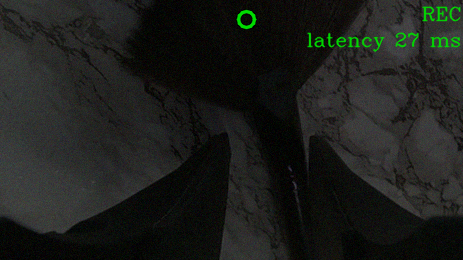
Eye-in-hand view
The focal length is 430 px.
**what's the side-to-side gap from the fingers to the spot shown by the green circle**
Left 0.6 centimetres.

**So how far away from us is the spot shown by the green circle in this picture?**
Approx. 13.7 centimetres.

